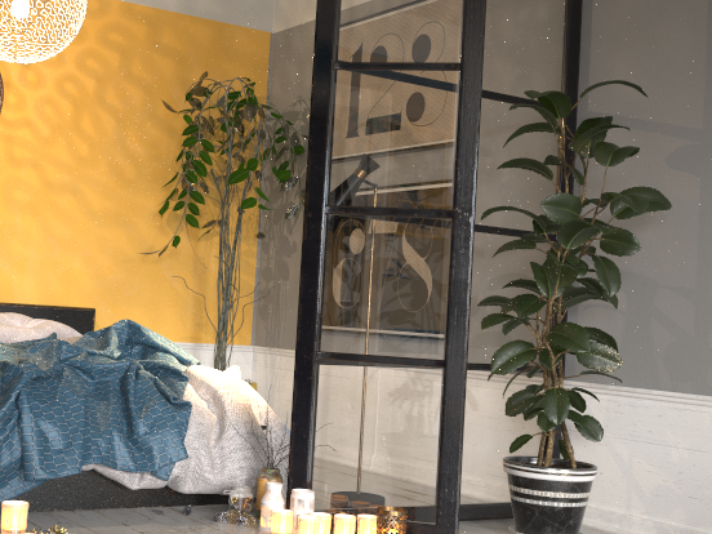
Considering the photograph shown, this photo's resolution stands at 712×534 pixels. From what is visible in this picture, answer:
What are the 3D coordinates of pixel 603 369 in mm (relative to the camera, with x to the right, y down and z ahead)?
(907, 378, 4320)

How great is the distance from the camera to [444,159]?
429 cm

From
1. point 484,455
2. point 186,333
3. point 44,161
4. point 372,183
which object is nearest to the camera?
point 372,183

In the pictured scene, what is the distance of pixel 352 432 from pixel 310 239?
744 mm

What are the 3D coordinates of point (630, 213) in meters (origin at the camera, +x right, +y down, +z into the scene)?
(1.03, -0.20, 4.40)

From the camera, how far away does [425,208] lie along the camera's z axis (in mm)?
4292

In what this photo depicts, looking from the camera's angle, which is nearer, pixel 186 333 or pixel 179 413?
pixel 179 413

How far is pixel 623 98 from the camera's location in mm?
4978

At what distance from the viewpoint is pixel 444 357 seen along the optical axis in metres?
4.25

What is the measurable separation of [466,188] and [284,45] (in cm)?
332

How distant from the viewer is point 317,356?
4320 mm

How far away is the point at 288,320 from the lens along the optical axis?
22.9 feet

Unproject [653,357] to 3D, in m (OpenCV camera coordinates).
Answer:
(1.20, 0.37, 4.76)

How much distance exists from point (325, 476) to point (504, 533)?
0.80 metres

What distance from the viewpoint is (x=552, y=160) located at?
4.68m

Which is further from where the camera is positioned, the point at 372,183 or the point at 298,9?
the point at 298,9

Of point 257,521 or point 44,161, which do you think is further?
point 44,161

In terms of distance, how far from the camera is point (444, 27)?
4.32 meters

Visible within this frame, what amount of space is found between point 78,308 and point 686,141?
3504 millimetres

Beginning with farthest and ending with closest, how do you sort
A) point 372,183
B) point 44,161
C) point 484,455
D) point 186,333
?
point 186,333 → point 44,161 → point 484,455 → point 372,183

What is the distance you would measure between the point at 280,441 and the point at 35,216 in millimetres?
2453

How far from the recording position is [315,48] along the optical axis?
173 inches

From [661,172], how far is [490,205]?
0.69m
